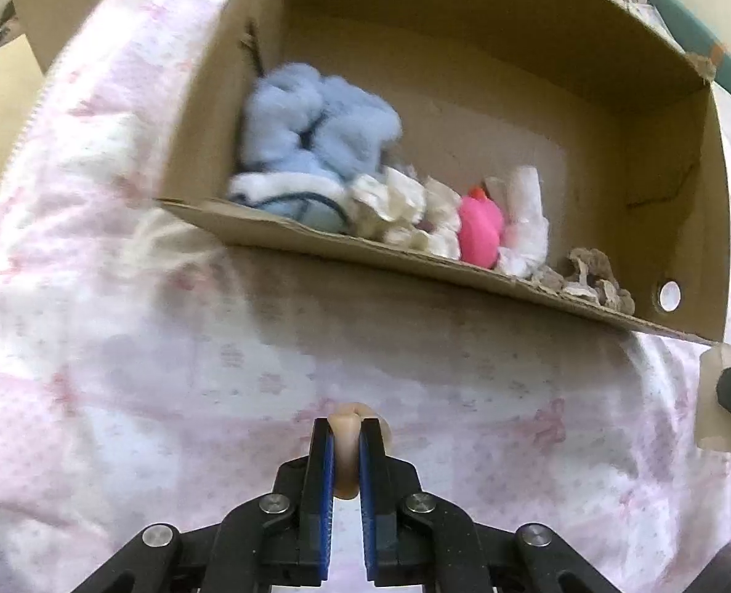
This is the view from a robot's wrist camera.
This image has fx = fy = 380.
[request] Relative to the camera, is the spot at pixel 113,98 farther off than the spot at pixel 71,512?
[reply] yes
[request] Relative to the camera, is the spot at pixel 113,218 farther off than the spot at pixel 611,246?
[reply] no
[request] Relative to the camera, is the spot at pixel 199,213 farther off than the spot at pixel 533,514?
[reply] no
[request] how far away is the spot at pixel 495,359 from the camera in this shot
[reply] Roughly 18.8 centimeters from the viewpoint.
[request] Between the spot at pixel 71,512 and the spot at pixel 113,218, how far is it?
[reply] Best guess: 15.7 centimeters.
